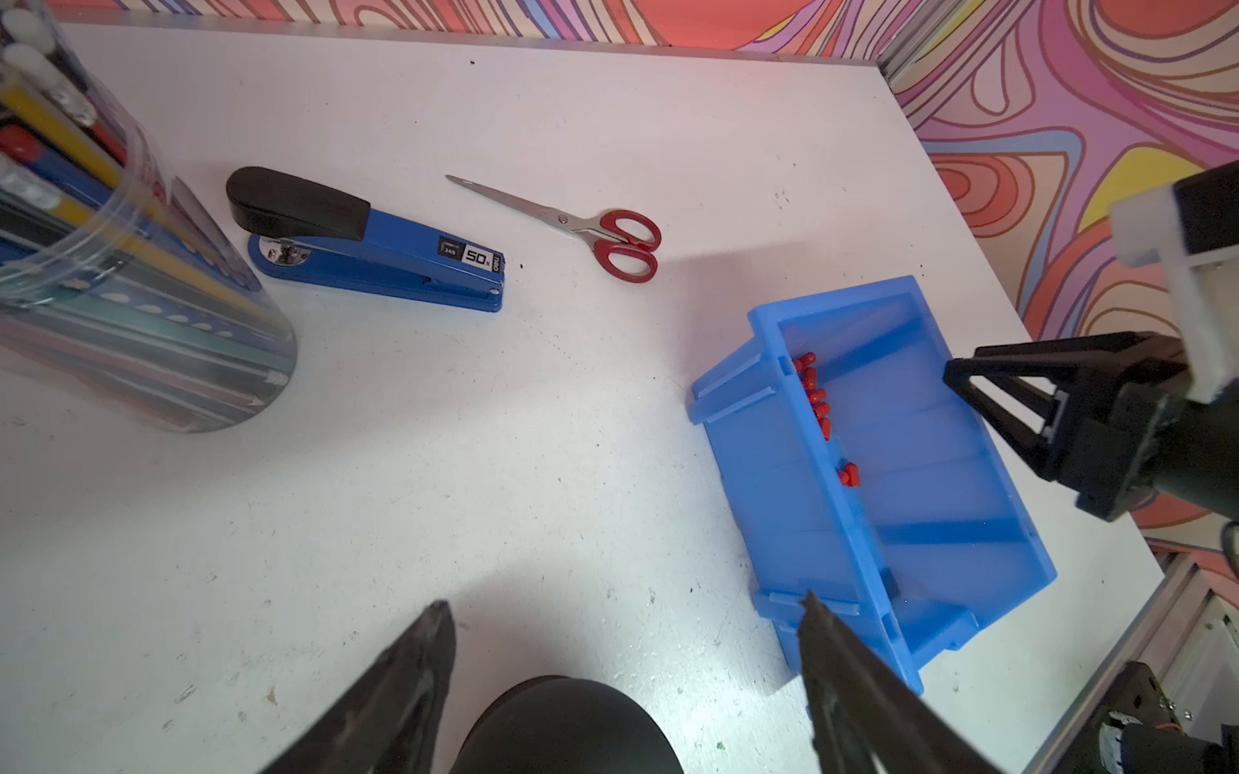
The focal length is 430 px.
Judging by the image, how wide do you think the blue stapler at (320, 240) is?
Maybe 5.4 centimeters.
how far is it the blue stapler at (320, 240) to the pencil jar at (139, 315)
roughly 10.9 centimeters
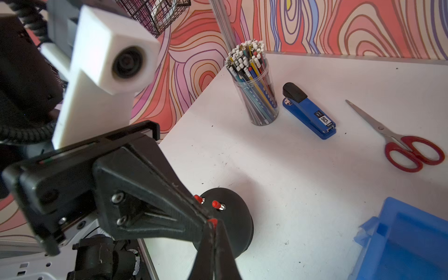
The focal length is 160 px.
how far is it the blue stapler at (297, 103) to the blue plastic bin at (400, 253)
roughly 28.7 centimeters
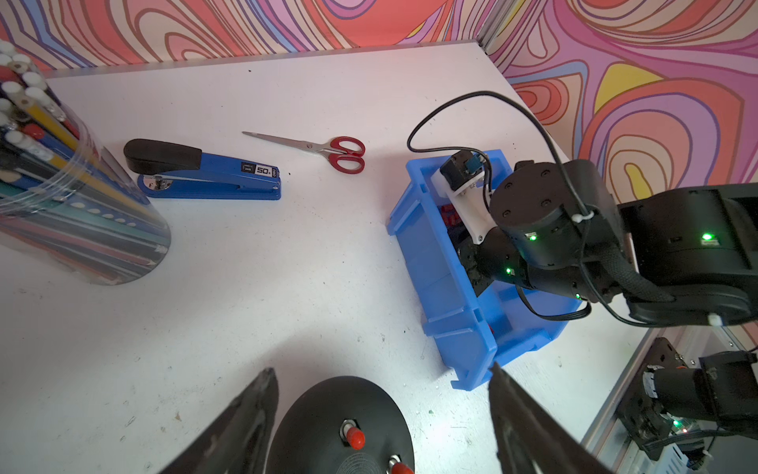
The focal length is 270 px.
how far is it the pencil cup at (80, 218) to the blue stapler at (180, 172)
roughly 11.4 centimeters
